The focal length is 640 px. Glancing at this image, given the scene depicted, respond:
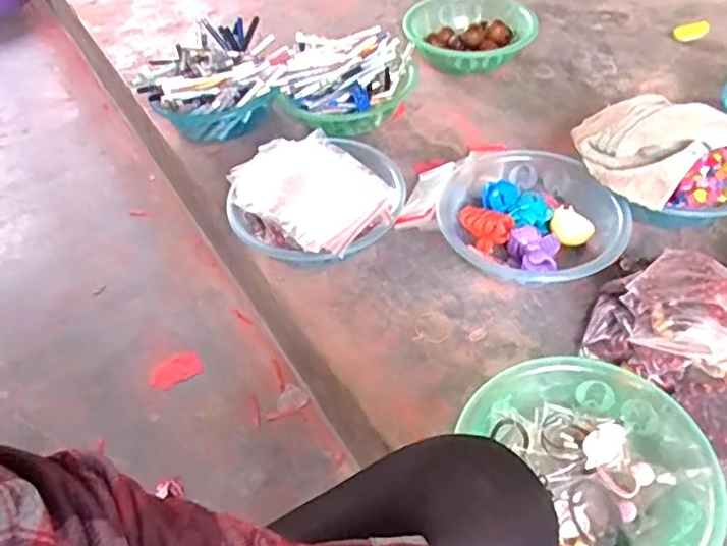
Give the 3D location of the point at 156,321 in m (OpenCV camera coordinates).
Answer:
(-0.347, 0.081, 1.069)

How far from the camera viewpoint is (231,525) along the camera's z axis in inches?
13.31

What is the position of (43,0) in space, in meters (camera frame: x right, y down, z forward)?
(-0.866, -0.737, 1.728)

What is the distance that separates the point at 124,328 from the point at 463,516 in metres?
0.83

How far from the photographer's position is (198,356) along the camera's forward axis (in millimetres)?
1020

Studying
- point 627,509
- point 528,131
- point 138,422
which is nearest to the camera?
point 627,509

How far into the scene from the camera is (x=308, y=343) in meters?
0.79

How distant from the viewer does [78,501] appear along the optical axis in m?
0.28

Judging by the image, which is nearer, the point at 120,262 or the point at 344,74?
the point at 344,74

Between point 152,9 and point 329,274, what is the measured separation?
0.86m

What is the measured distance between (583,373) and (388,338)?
0.762ft

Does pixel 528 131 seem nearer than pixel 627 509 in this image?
No

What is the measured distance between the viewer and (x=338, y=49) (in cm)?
100.5

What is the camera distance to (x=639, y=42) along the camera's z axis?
1.19 m

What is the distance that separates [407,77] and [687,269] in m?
0.54

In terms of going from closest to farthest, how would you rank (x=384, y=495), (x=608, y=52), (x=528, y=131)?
(x=384, y=495), (x=528, y=131), (x=608, y=52)

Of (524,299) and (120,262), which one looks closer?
(524,299)

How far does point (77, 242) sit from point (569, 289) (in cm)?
89.7

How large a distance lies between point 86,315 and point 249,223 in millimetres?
416

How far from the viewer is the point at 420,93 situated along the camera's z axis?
1.06m

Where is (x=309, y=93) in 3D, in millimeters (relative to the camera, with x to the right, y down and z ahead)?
(-86, -283, 1005)

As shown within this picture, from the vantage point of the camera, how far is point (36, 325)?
1.07m

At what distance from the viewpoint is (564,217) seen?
2.716ft
